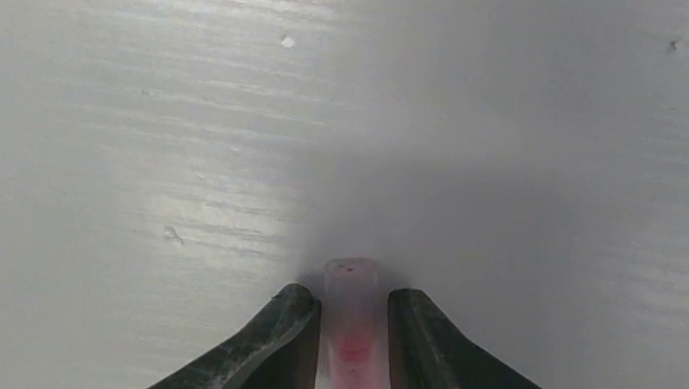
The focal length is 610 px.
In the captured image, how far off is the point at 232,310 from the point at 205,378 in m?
0.068

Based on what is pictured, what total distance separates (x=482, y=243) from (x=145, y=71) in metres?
0.086

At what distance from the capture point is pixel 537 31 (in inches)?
5.09

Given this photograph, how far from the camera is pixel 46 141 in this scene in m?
0.145

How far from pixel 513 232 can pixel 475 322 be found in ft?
0.082

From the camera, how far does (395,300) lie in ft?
0.431

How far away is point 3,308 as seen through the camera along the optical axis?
0.158 metres

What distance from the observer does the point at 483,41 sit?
131mm

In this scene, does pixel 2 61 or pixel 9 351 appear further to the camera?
pixel 9 351

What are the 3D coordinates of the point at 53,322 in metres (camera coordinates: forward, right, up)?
(0.158, -0.075, -0.033)

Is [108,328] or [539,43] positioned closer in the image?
[539,43]

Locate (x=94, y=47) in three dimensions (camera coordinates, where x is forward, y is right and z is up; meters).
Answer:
(0.138, -0.055, 0.032)

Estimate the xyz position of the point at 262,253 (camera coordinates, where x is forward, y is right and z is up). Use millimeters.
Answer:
(148, -20, -14)

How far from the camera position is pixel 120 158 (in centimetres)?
14.5

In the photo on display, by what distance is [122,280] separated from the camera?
15.3cm

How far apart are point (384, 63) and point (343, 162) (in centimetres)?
2.4

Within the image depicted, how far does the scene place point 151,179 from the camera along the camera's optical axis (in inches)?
5.72

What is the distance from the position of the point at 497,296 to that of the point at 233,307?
0.213 ft

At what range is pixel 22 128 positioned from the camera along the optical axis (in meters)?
0.145
